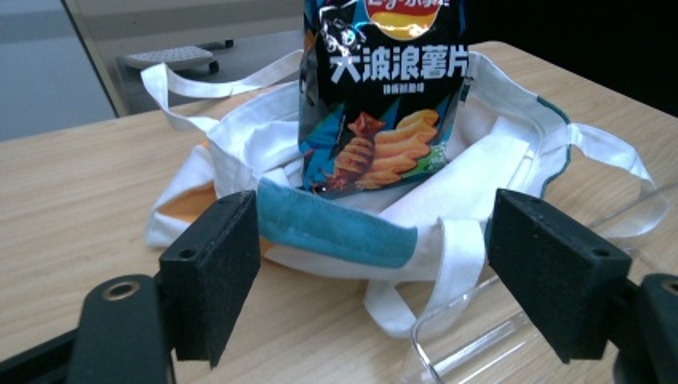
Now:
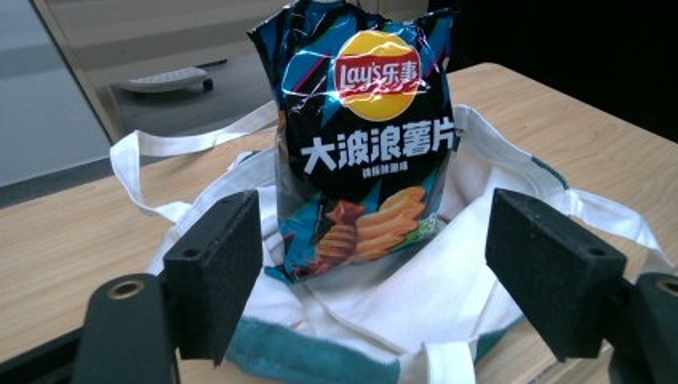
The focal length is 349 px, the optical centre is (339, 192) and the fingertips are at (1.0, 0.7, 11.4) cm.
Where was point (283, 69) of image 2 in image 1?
out of view
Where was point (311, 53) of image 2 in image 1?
out of view
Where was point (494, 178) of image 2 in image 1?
[500, 124]
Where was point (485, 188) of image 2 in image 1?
[491, 131]
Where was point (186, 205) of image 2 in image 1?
[214, 121]
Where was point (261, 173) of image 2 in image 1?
[282, 107]
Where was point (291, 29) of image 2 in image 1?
out of view
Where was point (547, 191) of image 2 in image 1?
[550, 129]
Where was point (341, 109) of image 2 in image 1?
[368, 24]
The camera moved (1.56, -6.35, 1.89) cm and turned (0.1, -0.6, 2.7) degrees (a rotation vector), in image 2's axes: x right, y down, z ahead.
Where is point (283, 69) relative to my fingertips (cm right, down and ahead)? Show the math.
Match in image 1: out of view, so can't triangulate
Depth by eye ≈ 21.2 cm
Right of the camera = (x - centre x) × depth / focal length = (283 - 339) × 21.2 / 349 = -3.4 cm
Down from the camera = (y - centre y) × depth / focal length = (69 - 192) × 21.2 / 349 = -7.5 cm
From the fingertips = (right, down, depth) - fingertips = (-3.4, -7.5, 21.2) - (1.0, 0.7, 11.4) = (-4.4, -8.2, 9.8) cm
If I closed now, would that point be between the fingertips? no
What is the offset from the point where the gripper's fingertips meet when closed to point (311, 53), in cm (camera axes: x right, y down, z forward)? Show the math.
Match in image 1: out of view, so can't triangulate
Depth by eye ≈ 21.4 cm
Right of the camera = (x - centre x) × depth / focal length = (311 - 339) × 21.4 / 349 = -1.7 cm
Down from the camera = (y - centre y) × depth / focal length = (53 - 192) × 21.4 / 349 = -8.5 cm
From the fingertips = (right, down, depth) - fingertips = (-1.7, -8.5, 21.4) - (1.0, 0.7, 11.4) = (-2.7, -9.2, 10.0) cm
If I closed now, would that point be between the fingertips? no
